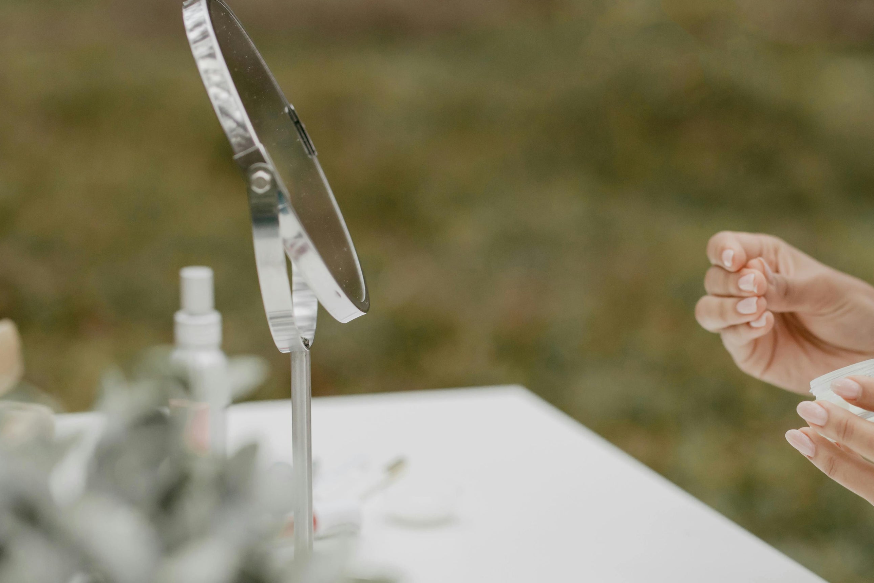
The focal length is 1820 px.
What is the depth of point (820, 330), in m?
1.27
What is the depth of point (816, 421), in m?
0.95
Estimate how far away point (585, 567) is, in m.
1.06
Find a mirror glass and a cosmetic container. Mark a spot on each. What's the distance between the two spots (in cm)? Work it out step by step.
Mirror glass: pixel (284, 161), depth: about 88.3 cm
Cosmetic container: pixel (203, 359), depth: about 108.1 cm
Offset in the image plane: about 12.0 cm
Depth offset = 108.1 - 88.3 = 19.8 cm
Total distance = sqrt(offset in the image plane^2 + depth offset^2) = sqrt(12.0^2 + 19.8^2) = 23.2 cm
